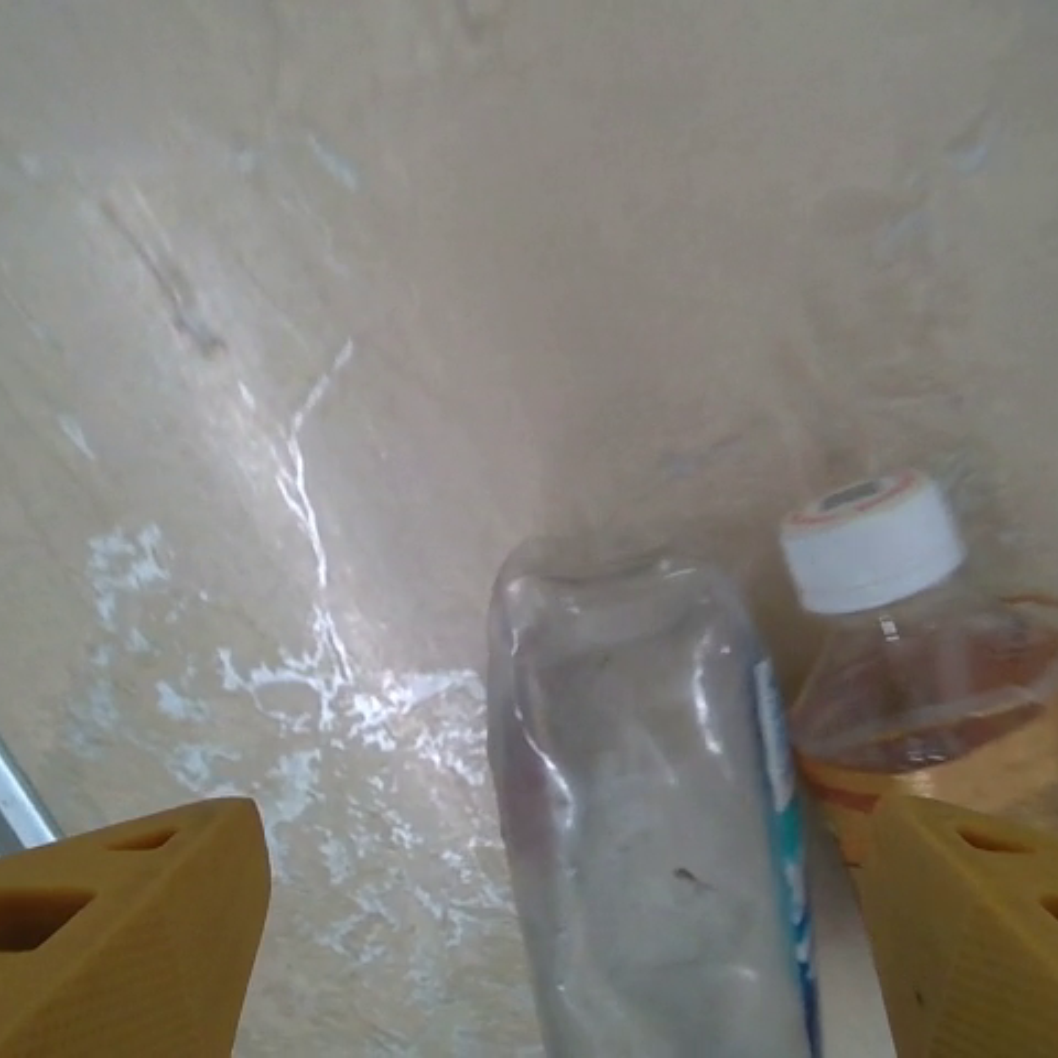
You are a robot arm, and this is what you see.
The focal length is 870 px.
(1) Which appears later when sweeping across the photo from left to right, the white cap at [880, 538] or the bottle at [640, 748]?
Solution: the white cap
(2) If the bottle at [640, 748] is struck on the side facing away from the white cap at [880, 538], which way does it get knocked from the camera's view, left or right?
Solution: right
(3) In standard image coordinates, where y grows downward, which of the white cap at [880, 538] or the bottle at [640, 748] has the larger y value?
Solution: the bottle
(4) Rejecting the object shown lower in the frame, which of the white cap at [880, 538] or the bottle at [640, 748] would be chosen?
Solution: the white cap
